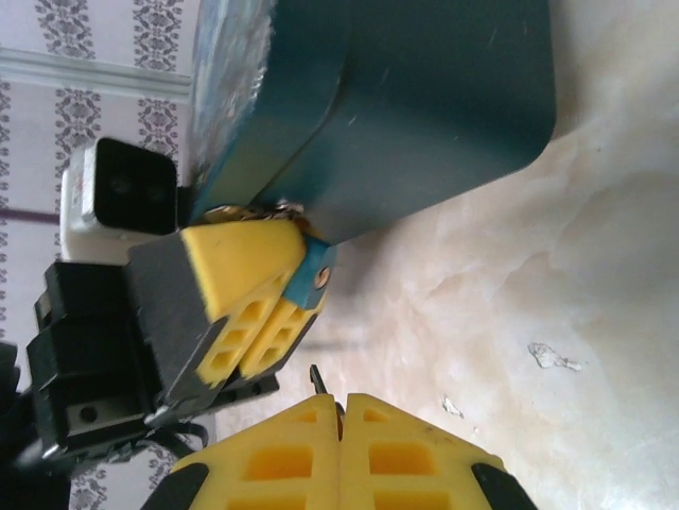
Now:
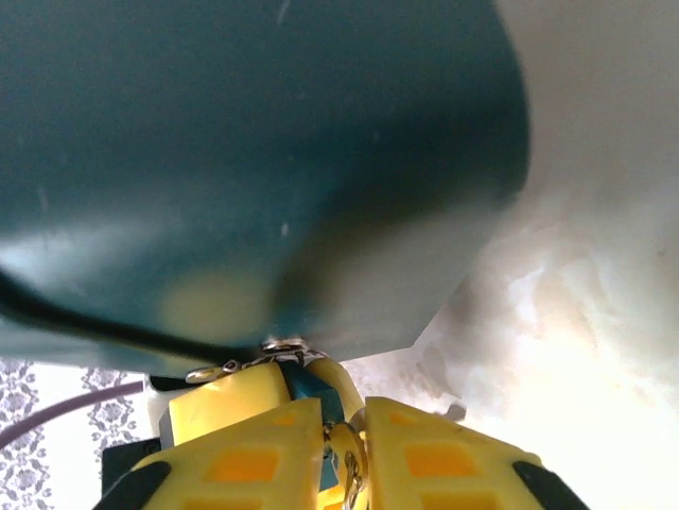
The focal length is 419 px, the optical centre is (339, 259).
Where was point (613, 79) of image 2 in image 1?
out of view
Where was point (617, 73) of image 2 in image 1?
out of view
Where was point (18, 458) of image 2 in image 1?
out of view
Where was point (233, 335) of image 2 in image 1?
on the gripper
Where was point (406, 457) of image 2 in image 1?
on the gripper
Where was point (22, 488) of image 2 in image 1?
out of view
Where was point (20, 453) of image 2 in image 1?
out of view
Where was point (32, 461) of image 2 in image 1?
out of view
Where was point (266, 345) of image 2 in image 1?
on the gripper
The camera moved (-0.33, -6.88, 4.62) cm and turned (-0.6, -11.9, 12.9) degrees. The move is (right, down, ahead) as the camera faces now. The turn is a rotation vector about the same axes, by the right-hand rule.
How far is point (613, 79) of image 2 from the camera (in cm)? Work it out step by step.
In image 1: out of view, so can't triangulate
Estimated depth ~ 8.6 cm
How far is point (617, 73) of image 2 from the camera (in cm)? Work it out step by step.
In image 1: out of view, so can't triangulate
Estimated depth ~ 8.4 cm
